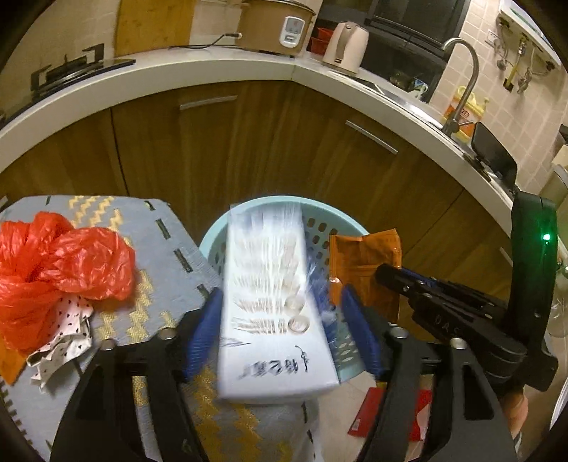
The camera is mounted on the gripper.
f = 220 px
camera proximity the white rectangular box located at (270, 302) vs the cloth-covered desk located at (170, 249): The white rectangular box
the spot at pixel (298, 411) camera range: 12 cm
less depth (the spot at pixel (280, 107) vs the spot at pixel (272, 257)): The spot at pixel (272, 257)
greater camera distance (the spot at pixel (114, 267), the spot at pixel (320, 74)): The spot at pixel (320, 74)
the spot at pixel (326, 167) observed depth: 58 cm
